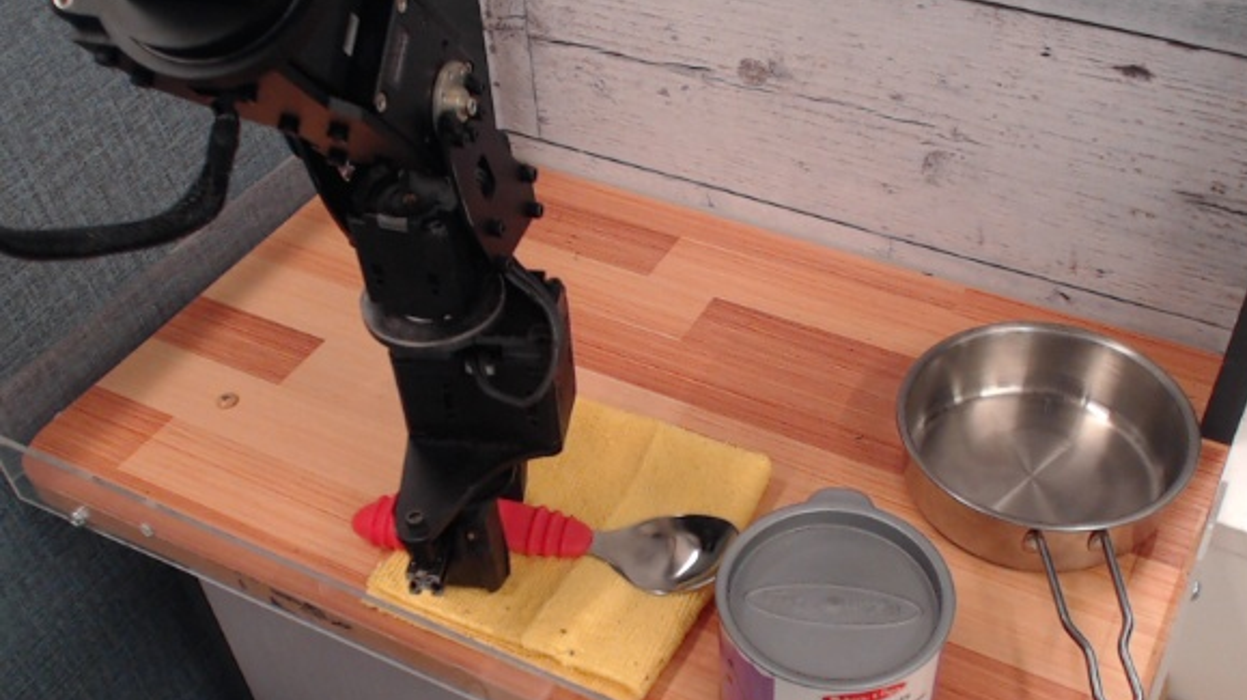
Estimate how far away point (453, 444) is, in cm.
38.6
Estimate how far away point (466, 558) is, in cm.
41.6
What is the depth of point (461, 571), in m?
0.421
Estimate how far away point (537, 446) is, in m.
0.385
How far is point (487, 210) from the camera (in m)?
0.335
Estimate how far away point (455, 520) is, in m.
0.387
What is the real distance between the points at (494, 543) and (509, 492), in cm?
5.8
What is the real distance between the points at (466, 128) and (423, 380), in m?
0.085
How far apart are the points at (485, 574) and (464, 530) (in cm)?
2.4
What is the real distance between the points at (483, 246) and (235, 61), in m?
0.104
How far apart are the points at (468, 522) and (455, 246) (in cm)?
8.9
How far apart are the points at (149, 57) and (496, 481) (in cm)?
22.9
